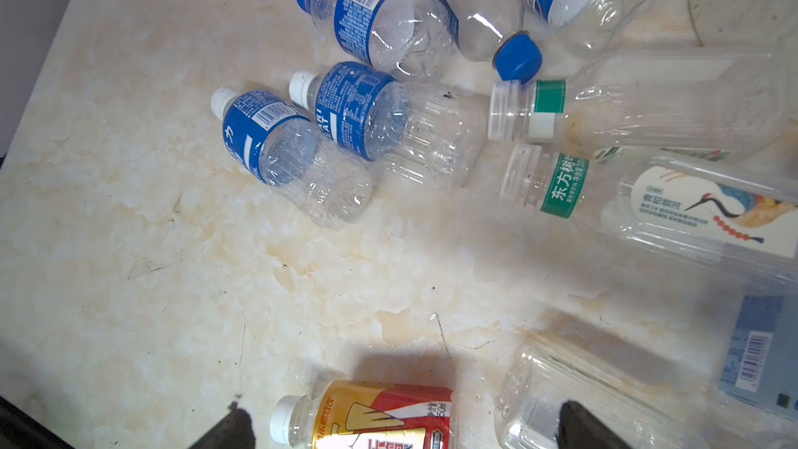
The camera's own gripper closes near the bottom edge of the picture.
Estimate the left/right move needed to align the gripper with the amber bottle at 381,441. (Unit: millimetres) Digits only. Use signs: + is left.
12
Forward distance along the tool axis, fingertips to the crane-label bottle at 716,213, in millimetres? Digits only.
95
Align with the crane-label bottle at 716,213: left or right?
right
